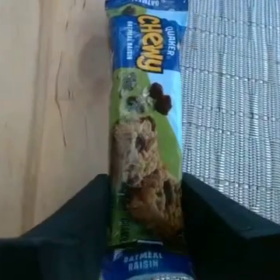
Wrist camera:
1. Tell me the distance from the viewpoint to the granola bar located at (146,116).
About 9.6 centimetres from the camera.
2. How far is it from the granola bar located at (146,116) over to the grey mat located at (269,109)?
Roughly 7.3 centimetres.
3. What is the distance between the camera and the grey mat located at (269,109)?
Looks like 13.2 centimetres.
4. Need depth of the spot at (215,156) from the camera.
About 12.1 centimetres.
5. Estimate the distance between the camera and the spot at (195,72).
I'd say 13.2 centimetres.
6. Looking at this photo, what's the depth of the spot at (106,58)?
Depth: 12.7 centimetres.
